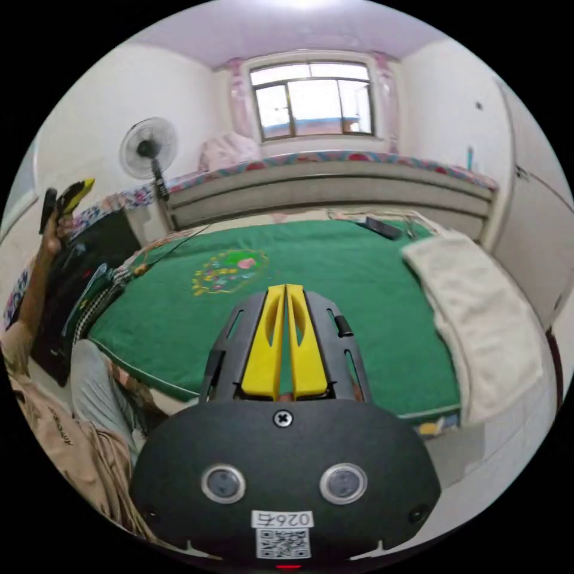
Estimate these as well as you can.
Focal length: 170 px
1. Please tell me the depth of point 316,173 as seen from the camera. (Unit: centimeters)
Point 316,173 sits about 117.2cm away.
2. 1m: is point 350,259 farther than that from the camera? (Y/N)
N.
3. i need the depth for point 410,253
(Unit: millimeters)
About 444mm.
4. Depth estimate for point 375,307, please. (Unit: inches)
About 14.2in.
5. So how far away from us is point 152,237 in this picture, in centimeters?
Point 152,237 sits about 136.2cm away.
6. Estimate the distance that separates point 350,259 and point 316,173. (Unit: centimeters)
108.5cm or so.
